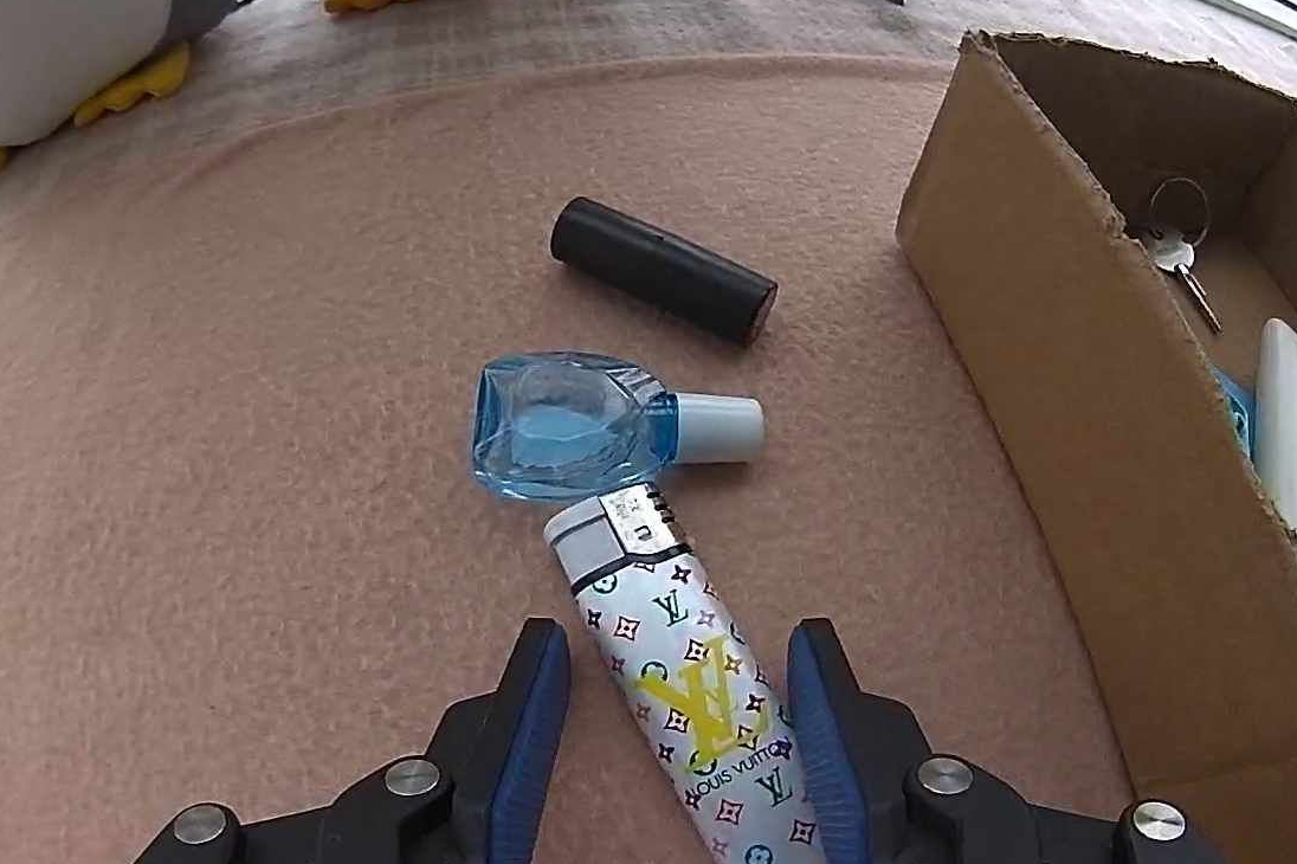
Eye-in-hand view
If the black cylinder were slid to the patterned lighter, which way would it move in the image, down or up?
Down
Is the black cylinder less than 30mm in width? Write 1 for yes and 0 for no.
1
